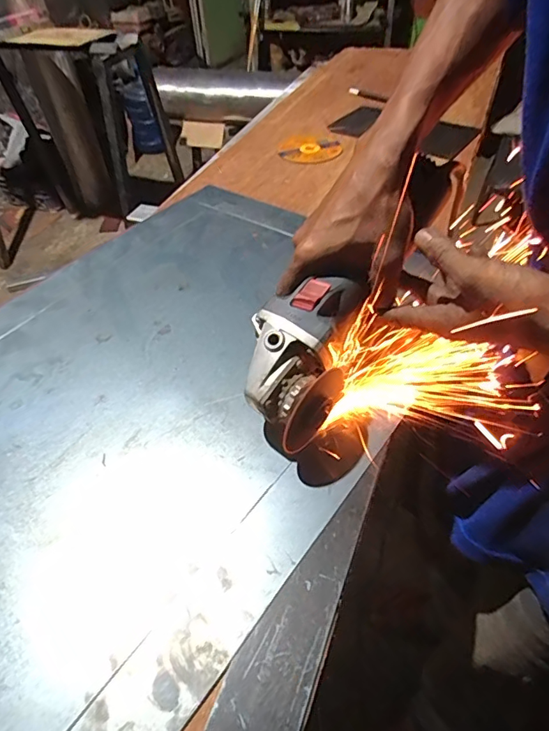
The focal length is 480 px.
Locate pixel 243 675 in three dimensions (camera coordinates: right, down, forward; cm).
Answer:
(-1.8, 18.1, 28.1)

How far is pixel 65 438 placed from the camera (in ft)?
1.312

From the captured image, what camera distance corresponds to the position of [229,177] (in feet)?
2.453

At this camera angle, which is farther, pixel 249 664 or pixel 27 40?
pixel 27 40

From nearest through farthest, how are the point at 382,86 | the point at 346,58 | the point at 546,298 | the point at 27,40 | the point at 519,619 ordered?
the point at 546,298, the point at 519,619, the point at 382,86, the point at 346,58, the point at 27,40

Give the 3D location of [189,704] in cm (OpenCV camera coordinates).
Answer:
(-4.8, 19.2, 27.2)

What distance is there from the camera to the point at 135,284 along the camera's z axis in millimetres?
544

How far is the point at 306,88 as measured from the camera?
1063 millimetres

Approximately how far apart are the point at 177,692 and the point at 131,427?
19.9 cm

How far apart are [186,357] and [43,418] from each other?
5.32 inches

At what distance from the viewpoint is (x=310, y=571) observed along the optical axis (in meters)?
0.319

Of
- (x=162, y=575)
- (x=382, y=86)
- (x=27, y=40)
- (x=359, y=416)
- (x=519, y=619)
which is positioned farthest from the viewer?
(x=27, y=40)

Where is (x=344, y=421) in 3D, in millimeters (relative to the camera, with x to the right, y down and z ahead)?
(58, 46, 396)

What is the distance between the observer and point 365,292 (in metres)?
0.379

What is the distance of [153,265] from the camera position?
57.0 centimetres

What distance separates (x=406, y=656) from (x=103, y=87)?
1.951 meters

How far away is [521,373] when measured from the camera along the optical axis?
0.383 metres

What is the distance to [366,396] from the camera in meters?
0.411

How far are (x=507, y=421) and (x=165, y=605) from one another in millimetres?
291

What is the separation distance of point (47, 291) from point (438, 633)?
3.496 ft

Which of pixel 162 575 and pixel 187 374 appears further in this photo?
pixel 187 374

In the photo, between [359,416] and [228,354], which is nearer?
[359,416]

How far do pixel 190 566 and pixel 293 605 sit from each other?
0.074 meters
